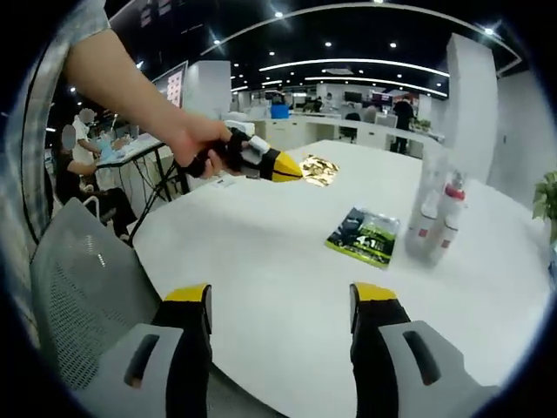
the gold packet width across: 5.9 cm
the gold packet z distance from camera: 28.7 cm
